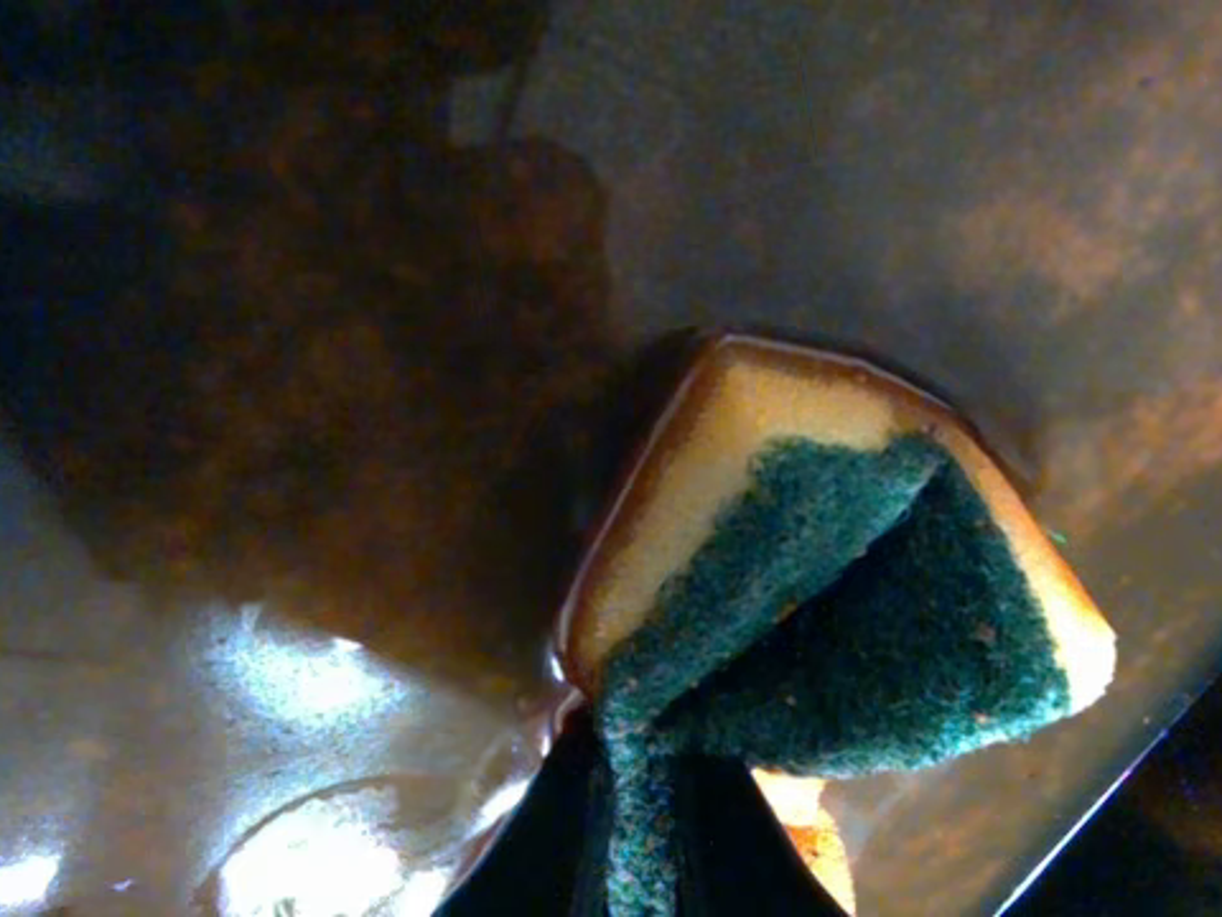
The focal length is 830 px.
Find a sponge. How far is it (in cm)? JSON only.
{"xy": [833, 625], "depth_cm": 9.0}
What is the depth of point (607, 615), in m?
0.086
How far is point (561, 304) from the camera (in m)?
0.073
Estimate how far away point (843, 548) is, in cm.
8.4
